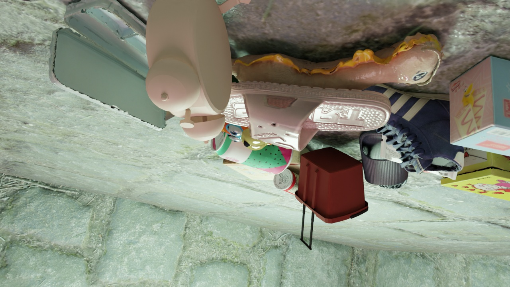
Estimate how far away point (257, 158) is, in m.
0.735
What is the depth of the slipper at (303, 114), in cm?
48.7
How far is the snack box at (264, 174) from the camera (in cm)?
93.7
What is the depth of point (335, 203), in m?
0.751
